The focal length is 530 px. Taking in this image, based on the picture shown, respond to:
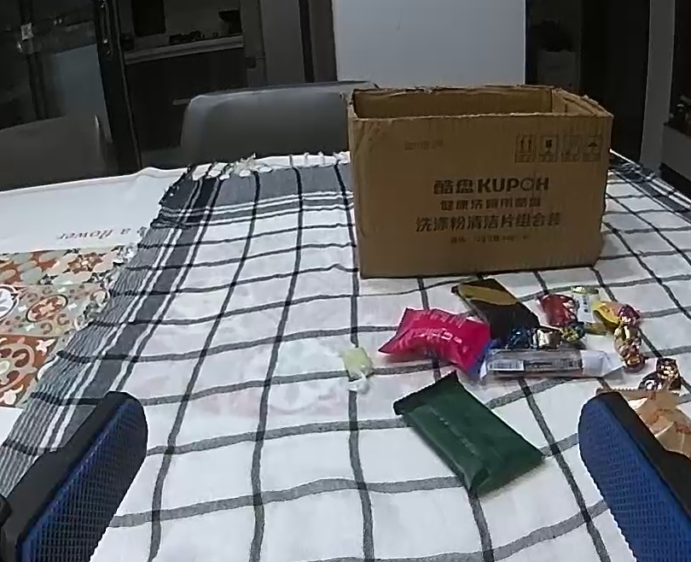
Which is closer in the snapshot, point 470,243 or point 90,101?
point 470,243

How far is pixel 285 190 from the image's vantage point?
72.4 cm

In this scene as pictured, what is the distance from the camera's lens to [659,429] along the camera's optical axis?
0.249 m

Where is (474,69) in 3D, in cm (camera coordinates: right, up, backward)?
(39.9, 65.1, -149.8)

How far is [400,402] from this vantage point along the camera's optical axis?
1.093 feet

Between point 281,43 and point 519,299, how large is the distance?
1455 millimetres

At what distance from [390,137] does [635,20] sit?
295.3 centimetres

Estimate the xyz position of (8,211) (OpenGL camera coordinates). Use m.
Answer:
(-0.591, 0.112, -0.778)

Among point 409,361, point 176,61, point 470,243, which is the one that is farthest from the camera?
point 176,61

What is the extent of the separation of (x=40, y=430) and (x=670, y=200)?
75.3 centimetres

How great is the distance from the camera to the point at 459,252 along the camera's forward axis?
1.545ft

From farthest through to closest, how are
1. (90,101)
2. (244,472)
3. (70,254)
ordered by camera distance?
(90,101) > (70,254) > (244,472)

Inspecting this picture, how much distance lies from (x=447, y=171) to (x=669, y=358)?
9.29 inches

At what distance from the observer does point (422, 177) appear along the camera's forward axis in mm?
433

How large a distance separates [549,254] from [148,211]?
0.532 meters

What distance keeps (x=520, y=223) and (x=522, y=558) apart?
0.988ft

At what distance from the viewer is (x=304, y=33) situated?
1517mm

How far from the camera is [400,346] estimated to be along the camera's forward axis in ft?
1.235

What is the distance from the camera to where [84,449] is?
3.39 inches

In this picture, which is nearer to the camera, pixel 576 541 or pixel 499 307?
pixel 576 541

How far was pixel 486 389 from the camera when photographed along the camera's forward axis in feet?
1.155

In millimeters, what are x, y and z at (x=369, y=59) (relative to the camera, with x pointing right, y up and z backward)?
(71, 669, -1490)

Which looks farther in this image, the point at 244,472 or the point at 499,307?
the point at 499,307
